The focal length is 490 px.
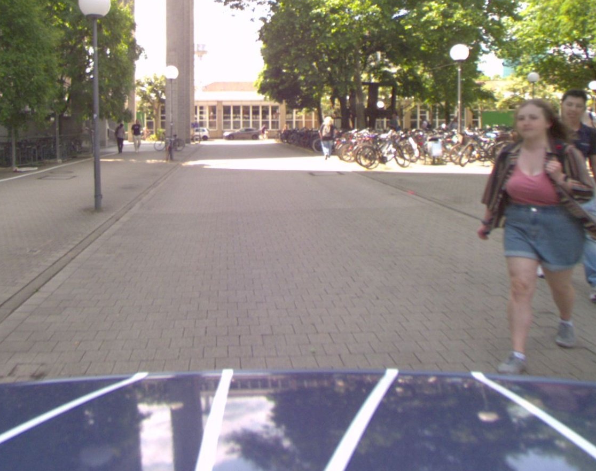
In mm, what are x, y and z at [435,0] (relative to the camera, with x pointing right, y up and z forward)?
(6802, 11564, 23394)

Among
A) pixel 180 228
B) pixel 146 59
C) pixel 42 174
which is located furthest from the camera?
pixel 146 59

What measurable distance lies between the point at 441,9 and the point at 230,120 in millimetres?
39980

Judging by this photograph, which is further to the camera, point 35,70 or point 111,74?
point 111,74

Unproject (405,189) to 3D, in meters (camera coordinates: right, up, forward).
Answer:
(2.39, 1.12, 11.68)

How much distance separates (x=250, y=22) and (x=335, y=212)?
2217cm

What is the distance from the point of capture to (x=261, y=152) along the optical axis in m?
25.4

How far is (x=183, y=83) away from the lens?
31227mm

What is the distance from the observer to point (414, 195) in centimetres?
1075

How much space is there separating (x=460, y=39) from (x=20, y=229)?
21.4 meters

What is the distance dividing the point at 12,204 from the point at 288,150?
18.9m

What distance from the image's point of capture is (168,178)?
14.5 m

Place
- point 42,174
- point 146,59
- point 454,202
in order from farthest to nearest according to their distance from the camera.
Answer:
1. point 146,59
2. point 42,174
3. point 454,202

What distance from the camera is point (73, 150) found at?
70.5 ft

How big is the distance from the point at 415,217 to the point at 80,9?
22.0ft

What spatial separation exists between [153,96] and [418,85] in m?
31.7

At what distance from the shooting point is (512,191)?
341 centimetres

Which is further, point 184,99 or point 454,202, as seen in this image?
point 184,99

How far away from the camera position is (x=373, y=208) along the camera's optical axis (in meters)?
9.50

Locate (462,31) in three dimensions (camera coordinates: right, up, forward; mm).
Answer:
(7449, 9277, 21944)

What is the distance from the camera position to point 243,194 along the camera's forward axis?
11.3 metres

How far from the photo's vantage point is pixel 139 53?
889 inches

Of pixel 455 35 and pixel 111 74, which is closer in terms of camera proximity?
pixel 111 74
